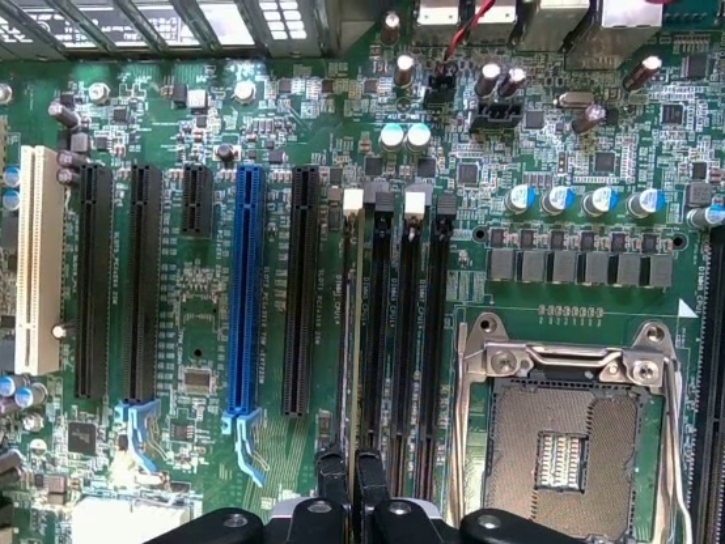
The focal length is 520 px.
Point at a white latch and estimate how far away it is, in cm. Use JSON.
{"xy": [351, 200], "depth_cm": 17.1}
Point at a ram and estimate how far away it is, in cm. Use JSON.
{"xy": [346, 340], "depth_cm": 18.7}
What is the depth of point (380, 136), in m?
0.184
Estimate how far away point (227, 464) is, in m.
0.197
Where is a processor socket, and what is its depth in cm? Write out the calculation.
Position in the image: (567, 445)
Opposite edges: (452, 439), (681, 450)
Size in pixels = sqrt((681 - 452)**2 + (450 - 439)**2) = 229 px
Actual size ~ 7.6 cm
Distance from the camera = focal length * actual size / size in pixels = 520 * 7.6 / 229 = 17.3 cm
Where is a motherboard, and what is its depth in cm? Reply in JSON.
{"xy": [195, 335], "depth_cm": 19.7}
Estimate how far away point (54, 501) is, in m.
0.207
